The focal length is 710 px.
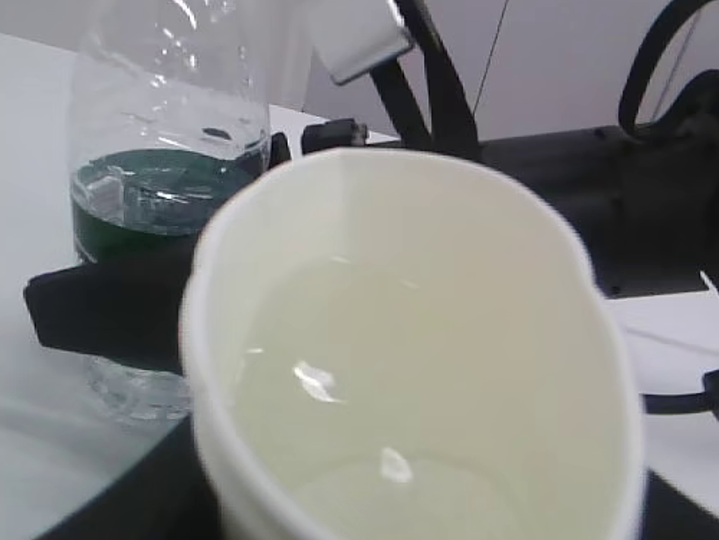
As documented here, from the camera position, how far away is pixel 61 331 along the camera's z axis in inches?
7.64

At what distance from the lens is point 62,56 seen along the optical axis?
21.22 inches

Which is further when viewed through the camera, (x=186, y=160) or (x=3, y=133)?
(x=3, y=133)

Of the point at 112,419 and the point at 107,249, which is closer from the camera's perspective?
the point at 107,249

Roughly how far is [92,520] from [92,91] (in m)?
0.14

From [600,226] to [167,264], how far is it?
0.12 metres

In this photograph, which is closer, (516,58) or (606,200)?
(606,200)

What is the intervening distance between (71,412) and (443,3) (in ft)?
4.70

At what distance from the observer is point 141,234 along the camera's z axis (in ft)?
0.64

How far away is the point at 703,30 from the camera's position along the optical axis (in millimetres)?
1582

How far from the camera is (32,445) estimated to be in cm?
23.4

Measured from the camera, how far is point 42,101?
1.522ft

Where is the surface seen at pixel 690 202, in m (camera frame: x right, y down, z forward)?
(0.097, -0.020, 0.207)

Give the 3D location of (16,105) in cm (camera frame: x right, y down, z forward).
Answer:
(-21.5, -10.3, 45.0)

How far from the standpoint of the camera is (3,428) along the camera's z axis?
0.24 meters

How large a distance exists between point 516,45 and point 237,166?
1.46 metres

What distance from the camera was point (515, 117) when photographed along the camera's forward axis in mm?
1632

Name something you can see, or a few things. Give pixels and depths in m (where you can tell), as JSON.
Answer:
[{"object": "paper cup", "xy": [411, 405]}, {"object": "water", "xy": [387, 419]}, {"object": "bottle", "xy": [173, 118], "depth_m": 0.185}]
